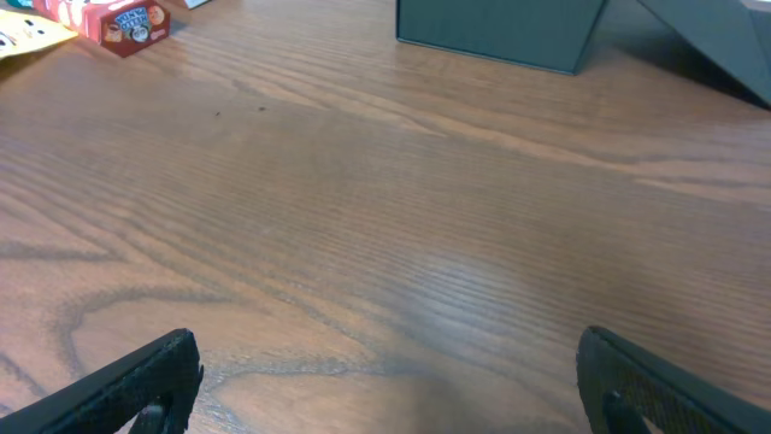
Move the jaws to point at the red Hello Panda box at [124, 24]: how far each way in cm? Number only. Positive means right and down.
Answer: [-26, -8]
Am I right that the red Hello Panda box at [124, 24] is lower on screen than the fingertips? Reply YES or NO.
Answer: NO
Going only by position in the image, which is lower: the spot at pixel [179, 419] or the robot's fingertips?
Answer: the spot at pixel [179, 419]
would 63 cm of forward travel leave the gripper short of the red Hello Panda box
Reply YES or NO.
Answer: NO
